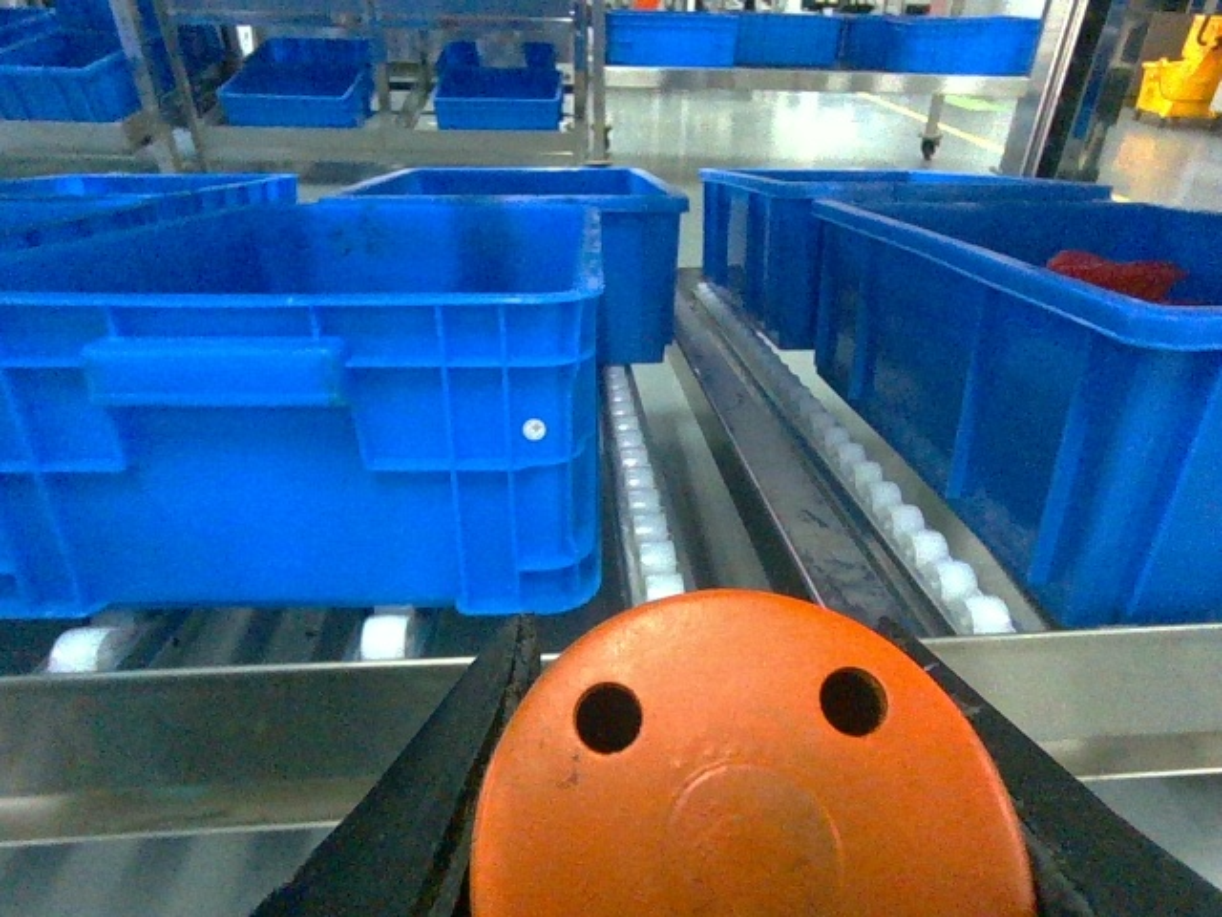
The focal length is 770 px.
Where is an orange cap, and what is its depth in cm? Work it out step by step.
Pixel: (728, 753)
Opposite edges: (495, 753), (986, 753)
Apparent size = 986 - 495 = 491 px
Real size ≈ 4.3 cm
Depth = focal length · real size / apparent size = 770 · 4.3 / 491 = 6.7 cm
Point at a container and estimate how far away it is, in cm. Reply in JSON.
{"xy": [325, 402], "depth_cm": 31.8}
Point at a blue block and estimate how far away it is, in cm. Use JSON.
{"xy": [1051, 400], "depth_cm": 39.2}
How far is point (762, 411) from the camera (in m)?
0.623
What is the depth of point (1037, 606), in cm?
45.9
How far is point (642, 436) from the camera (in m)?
0.651
